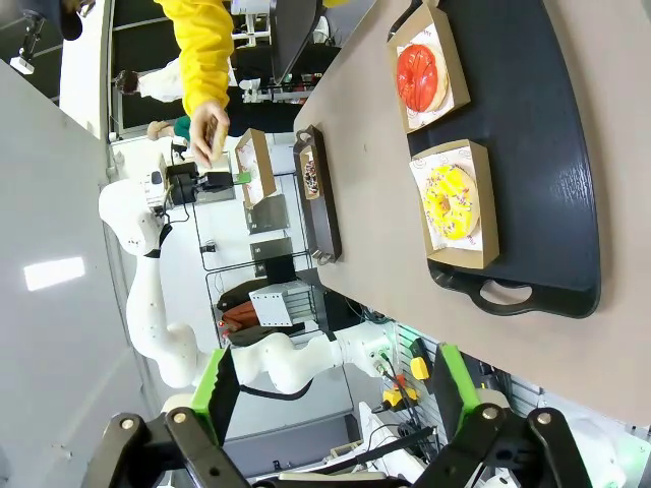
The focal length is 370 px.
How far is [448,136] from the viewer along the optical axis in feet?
1.479

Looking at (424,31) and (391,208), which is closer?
(424,31)

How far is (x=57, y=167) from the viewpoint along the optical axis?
2.607m

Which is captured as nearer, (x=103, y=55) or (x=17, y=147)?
(x=17, y=147)

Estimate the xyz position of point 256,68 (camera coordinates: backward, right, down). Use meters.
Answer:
(-2.258, -0.468, -1.246)

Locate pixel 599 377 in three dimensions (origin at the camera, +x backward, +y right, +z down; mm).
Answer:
(-276, 267, 122)

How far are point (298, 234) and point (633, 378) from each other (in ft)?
14.327

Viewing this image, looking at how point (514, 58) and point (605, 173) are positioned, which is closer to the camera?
point (605, 173)

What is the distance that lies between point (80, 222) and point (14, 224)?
1253mm

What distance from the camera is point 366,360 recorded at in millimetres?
1116

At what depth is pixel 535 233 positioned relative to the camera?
0.342 metres

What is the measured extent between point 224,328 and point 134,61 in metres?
3.705

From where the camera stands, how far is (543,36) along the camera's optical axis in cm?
26.1

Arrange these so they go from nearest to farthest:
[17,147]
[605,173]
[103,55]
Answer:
[605,173] < [17,147] < [103,55]

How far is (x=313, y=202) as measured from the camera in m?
1.099

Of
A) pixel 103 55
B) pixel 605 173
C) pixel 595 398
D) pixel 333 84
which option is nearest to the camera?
pixel 605 173

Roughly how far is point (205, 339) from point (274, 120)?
271.4 cm

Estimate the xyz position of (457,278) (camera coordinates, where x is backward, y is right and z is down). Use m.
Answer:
(-0.481, 0.178, 0.034)

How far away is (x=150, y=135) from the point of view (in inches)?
113.26

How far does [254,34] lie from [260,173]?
292.0 centimetres

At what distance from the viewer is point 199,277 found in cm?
422.3

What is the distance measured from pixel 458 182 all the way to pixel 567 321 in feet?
0.654

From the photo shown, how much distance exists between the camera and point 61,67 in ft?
11.482
